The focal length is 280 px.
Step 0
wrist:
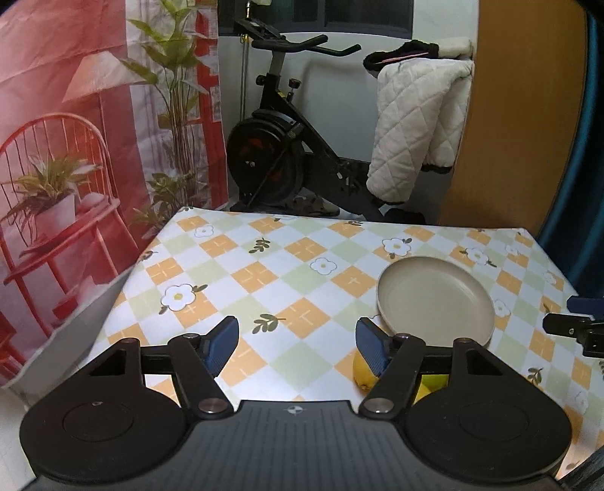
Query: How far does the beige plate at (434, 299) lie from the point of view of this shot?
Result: 0.400 m.
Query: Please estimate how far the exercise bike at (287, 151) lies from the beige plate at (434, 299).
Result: 1.017 m.
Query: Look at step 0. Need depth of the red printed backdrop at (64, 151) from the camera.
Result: 0.530 m.
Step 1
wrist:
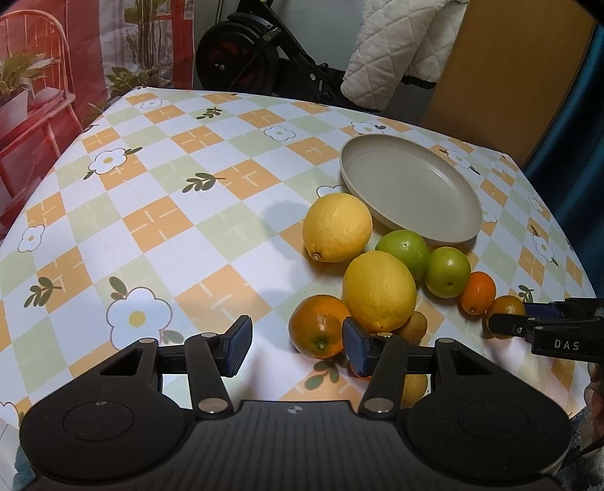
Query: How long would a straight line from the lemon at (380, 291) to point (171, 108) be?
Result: 0.428 m.
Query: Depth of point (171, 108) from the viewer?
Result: 0.388 m.
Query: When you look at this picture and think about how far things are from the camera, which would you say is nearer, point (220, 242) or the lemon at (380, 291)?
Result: The lemon at (380, 291).
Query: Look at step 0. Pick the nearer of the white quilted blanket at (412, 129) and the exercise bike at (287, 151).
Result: The white quilted blanket.
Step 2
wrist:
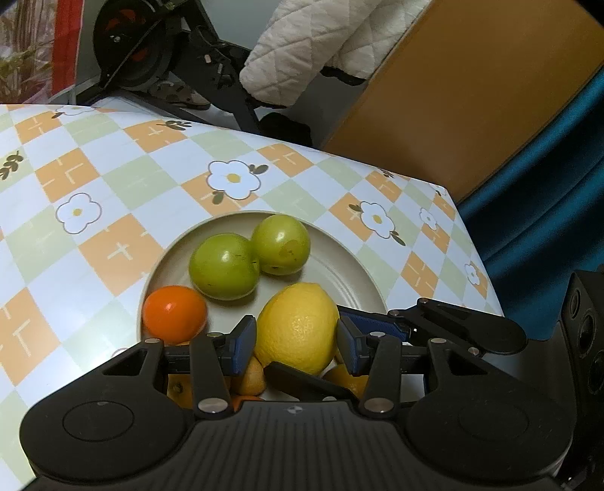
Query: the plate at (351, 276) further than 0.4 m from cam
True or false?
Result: False.
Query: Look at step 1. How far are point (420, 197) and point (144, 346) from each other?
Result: 0.335 m.
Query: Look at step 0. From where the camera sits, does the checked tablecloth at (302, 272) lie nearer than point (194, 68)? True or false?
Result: True.
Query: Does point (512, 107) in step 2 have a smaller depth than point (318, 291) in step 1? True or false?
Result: False.
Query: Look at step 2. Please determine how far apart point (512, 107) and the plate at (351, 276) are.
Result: 0.470 m.
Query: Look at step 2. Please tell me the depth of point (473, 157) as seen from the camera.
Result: 0.463 m.
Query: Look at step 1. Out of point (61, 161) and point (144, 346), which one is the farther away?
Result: Point (61, 161).
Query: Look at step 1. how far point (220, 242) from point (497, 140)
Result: 0.730 m.
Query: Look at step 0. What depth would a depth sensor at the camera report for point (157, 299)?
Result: 0.398 m.
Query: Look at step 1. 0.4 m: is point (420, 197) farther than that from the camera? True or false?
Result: False.
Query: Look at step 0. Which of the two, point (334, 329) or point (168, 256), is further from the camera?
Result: Point (168, 256).
